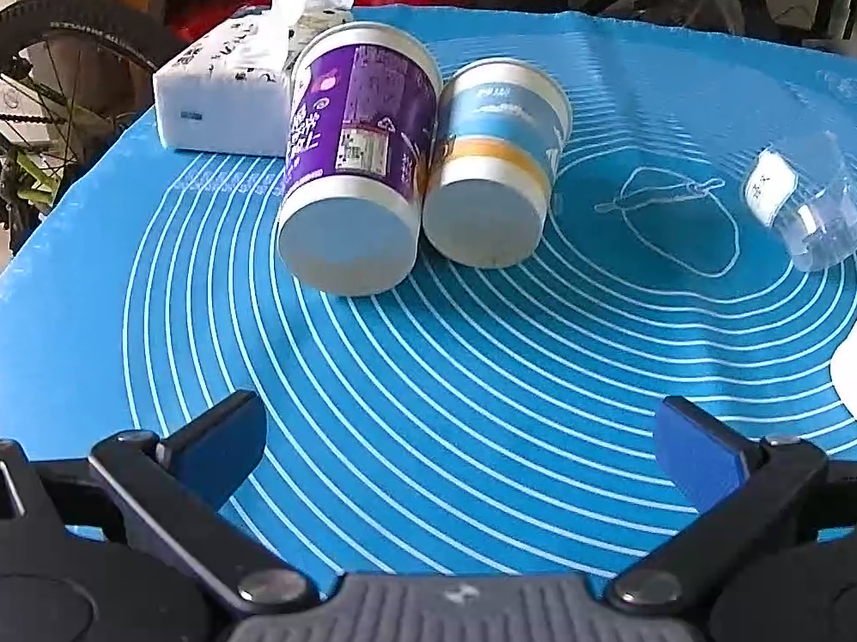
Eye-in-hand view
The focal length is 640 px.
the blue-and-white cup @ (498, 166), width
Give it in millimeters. 51 mm
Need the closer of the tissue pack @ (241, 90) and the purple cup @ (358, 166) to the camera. the purple cup
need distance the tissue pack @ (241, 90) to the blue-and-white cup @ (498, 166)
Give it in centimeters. 16.0 cm
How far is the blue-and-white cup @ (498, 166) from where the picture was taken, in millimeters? 253 mm
